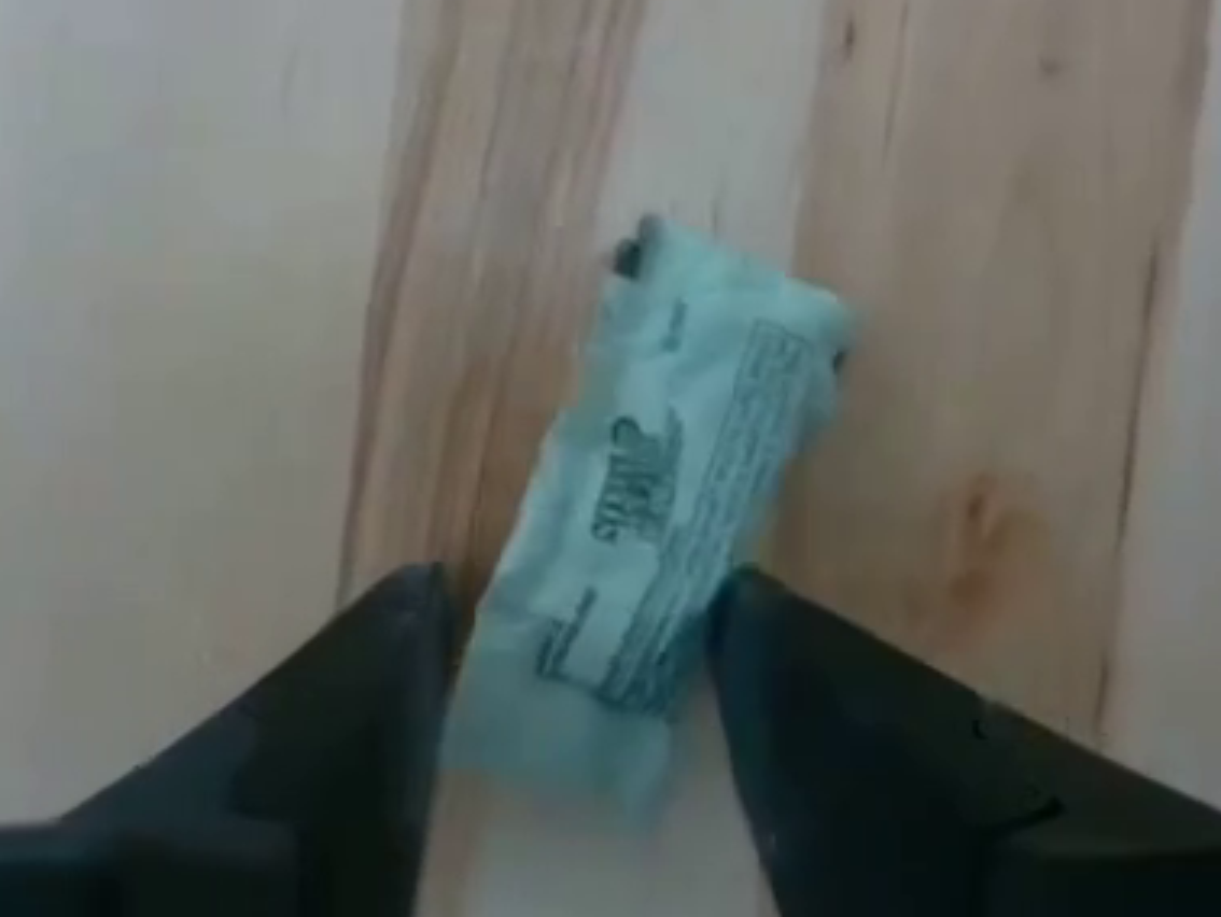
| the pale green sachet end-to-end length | 5 centimeters. |
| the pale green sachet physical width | 2 centimeters. |
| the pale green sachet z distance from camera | 8 centimeters. |
